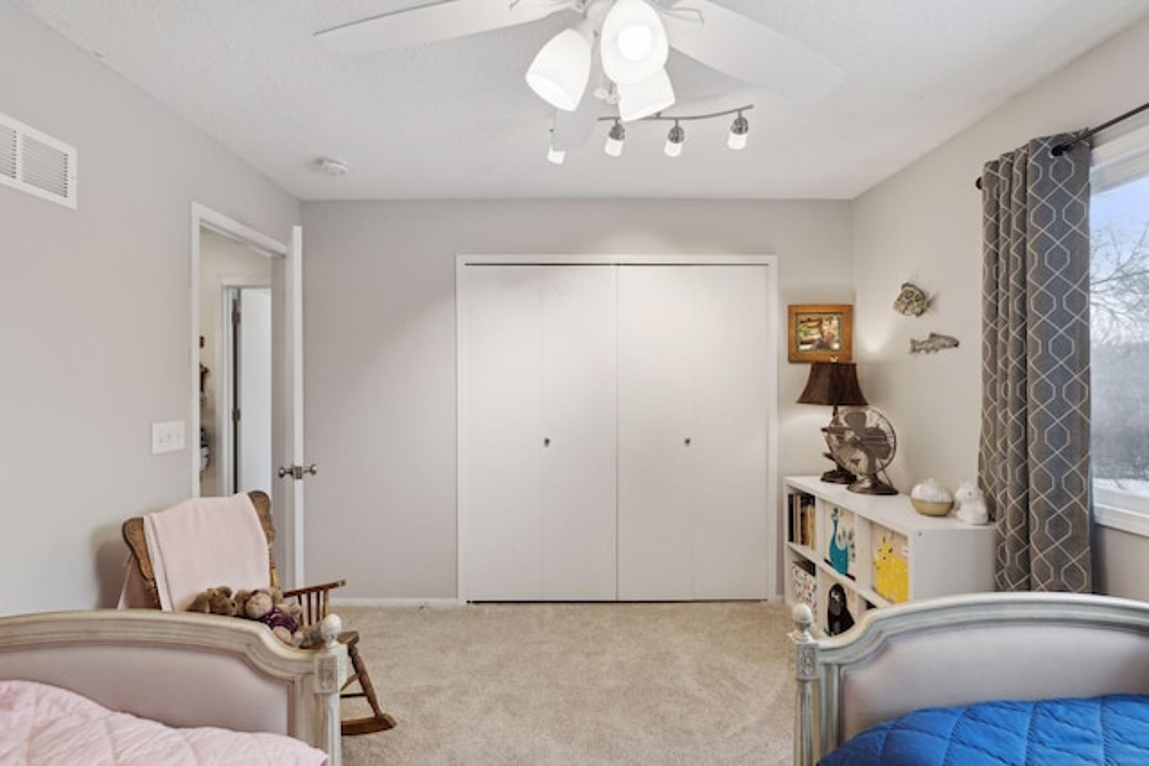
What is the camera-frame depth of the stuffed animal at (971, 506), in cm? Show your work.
Edge pixels: (971, 482), (971, 525)
Physical size parallel to the image plane ~ 16.8 cm
Size in pixels = 525 - 482 = 43 px
Focal length ~ 610 px
Depth = focal length * physical size / size in pixels = 610 * 16.8 / 43 = 238.3 cm
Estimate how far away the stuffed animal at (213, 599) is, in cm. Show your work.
Edge pixels: (185, 608), (235, 613)
Physical size parallel to the image plane ~ 16.7 cm
Size in pixels = sqrt((235 - 185)**2 + (613 - 608)**2) = 50 px
Depth = focal length * physical size / size in pixels = 610 * 16.7 / 50 = 203.7 cm
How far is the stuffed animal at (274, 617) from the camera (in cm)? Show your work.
Edge pixels: (236, 593), (306, 632)
Physical size parallel to the image plane ~ 27.0 cm
Size in pixels = sqrt((306 - 236)**2 + (632 - 593)**2) = 80 px
Depth = focal length * physical size / size in pixels = 610 * 27.0 / 80 = 205.9 cm
